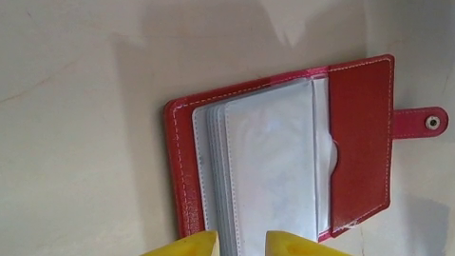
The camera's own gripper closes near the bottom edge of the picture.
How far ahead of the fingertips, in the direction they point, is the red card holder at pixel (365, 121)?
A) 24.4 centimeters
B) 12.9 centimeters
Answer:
B)
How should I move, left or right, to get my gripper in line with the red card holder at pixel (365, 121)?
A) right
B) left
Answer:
A)
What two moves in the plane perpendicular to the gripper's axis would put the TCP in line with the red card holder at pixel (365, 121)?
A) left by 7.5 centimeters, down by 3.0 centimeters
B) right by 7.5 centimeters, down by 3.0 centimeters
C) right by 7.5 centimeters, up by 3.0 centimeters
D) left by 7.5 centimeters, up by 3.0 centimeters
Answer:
B)
